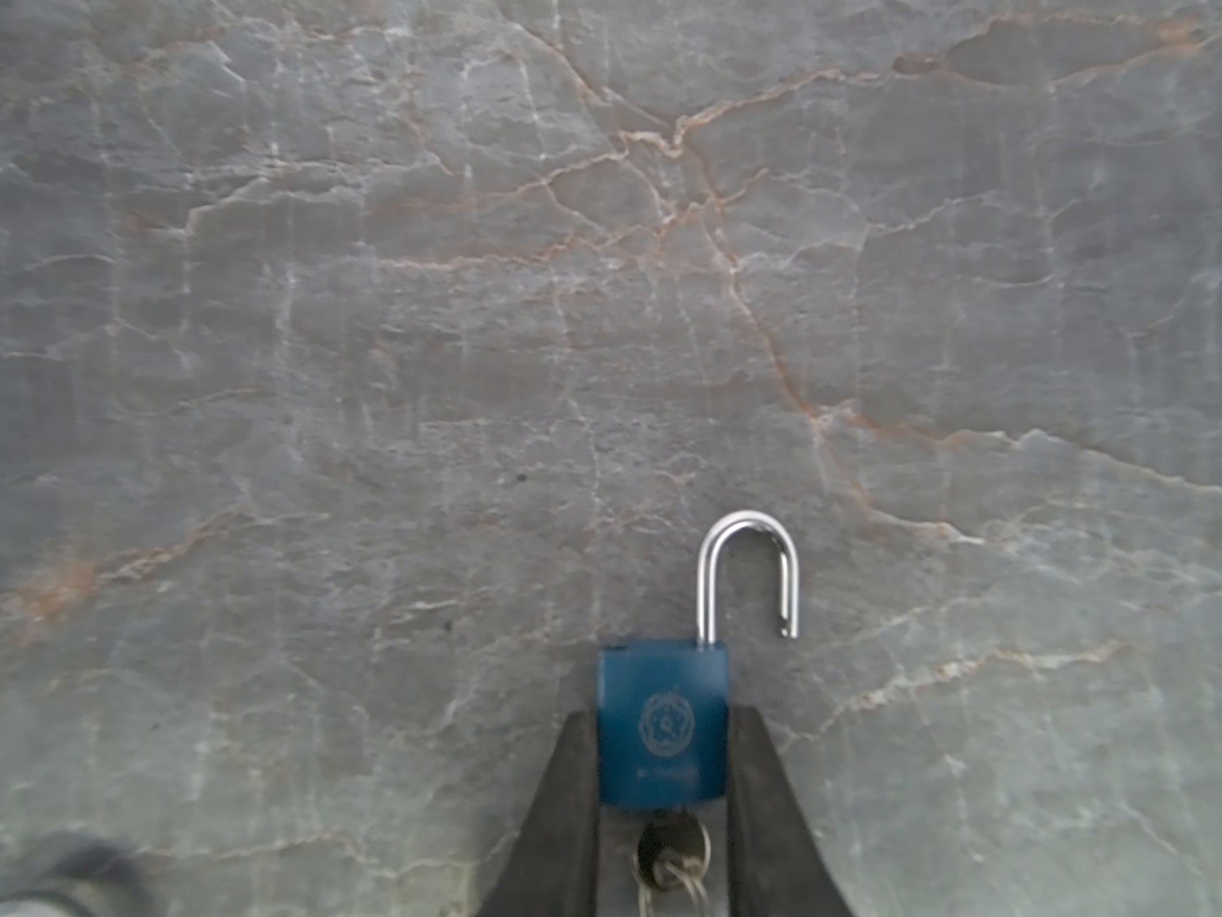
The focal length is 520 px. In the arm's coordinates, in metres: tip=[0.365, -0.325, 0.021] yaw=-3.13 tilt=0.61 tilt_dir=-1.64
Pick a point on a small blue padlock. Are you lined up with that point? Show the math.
Small blue padlock: at (659, 679)
Going straight down, the gripper lands at: (646, 749)
Error right in the picture ≈ 0.002 m
Error up in the picture ≈ 0.012 m
Picture right, in the arm's axes = (cos(yaw), sin(yaw)) = (cos(-3.13), sin(-3.13)) = (-1.000, -0.012)
Picture up, in the arm's axes = (-sin(yaw), cos(yaw)) = (0.012, -1.000)
Move = error right × picture right + error up × picture up = 0.002 × (-1.000, -0.012) + 0.012 × (0.012, -1.000) = (-0.002, -0.012) m
New position = tip + move = (0.365, -0.325) + (-0.002, -0.012) = (0.363, -0.337) m
Distance to move = √((-0.002)² + (-0.012)²) = 0.012 m
Lined up (within 0.02 m)? 0.012 < 0.02, so yes
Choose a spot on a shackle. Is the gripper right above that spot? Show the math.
Shackle: at (741, 520)
Going straight down, the gripper lands at: (646, 749)
Error right in the picture ≈ 0.020 m
Error up in the picture ≈ 0.039 m
Picture right, in the arm's axes = (cos(yaw), sin(yaw)) = (cos(-3.13), sin(-3.13)) = (-1.000, -0.012)
Picture up, in the arm's axes = (-sin(yaw), cos(yaw)) = (0.012, -1.000)
Move = error right × picture right + error up × picture up = 0.020 × (-1.000, -0.012) + 0.039 × (0.012, -1.000) = (-0.020, -0.039) m
New position = tip + move = (0.365, -0.325) + (-0.020, -0.039) = (0.345, -0.364) m
Distance to move = √((-0.020)² + (-0.039)²) = 0.044 m
Lined up (within 0.02 m)? 0.044 ≥ 0.02, so no
